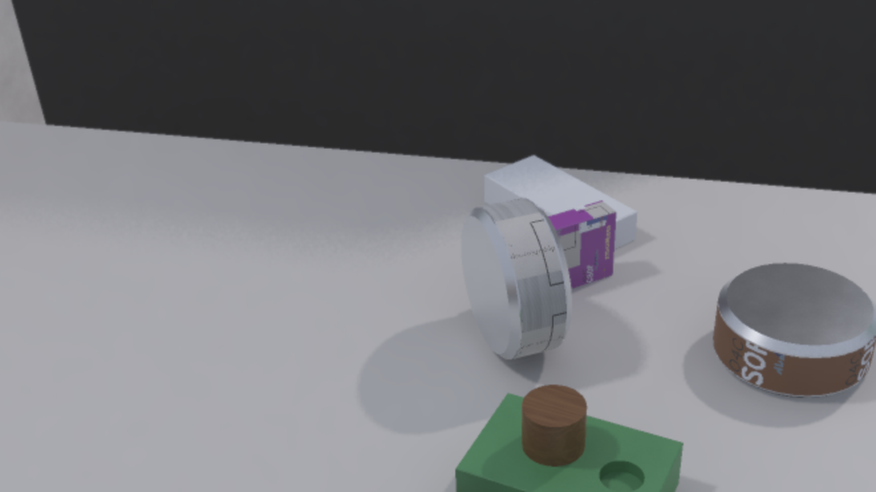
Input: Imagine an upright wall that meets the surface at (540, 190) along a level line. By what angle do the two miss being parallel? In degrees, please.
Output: 90
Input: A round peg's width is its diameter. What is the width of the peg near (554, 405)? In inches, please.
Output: 1.2
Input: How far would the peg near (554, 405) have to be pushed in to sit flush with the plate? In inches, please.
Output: 1.0
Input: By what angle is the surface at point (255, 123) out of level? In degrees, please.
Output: 90
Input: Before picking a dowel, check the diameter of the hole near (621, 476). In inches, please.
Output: 0.8
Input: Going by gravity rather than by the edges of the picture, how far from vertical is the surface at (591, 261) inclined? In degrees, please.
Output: 0
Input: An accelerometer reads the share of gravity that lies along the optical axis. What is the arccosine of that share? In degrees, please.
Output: 58
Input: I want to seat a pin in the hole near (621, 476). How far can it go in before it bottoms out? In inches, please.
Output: 0.3
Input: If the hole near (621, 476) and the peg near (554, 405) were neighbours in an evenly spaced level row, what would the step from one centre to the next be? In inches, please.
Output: 1.5
